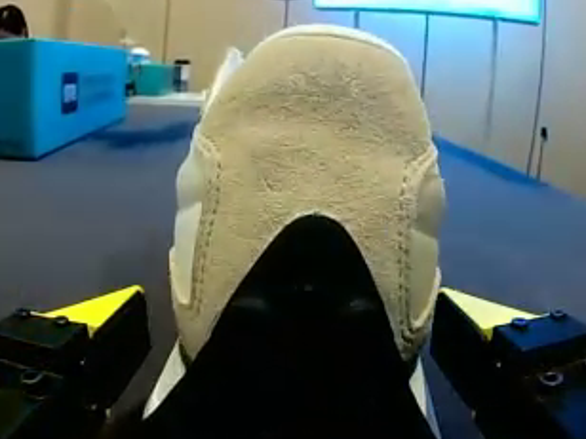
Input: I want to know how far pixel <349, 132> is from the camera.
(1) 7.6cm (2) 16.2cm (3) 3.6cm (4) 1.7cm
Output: 1
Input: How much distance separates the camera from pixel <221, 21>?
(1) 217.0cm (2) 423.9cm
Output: 1
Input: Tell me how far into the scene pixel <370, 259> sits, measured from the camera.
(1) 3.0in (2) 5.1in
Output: 1
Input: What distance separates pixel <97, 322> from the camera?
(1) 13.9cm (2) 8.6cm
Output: 2
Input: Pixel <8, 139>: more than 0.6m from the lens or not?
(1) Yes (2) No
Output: 2
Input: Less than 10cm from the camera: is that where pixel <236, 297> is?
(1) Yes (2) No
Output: 1
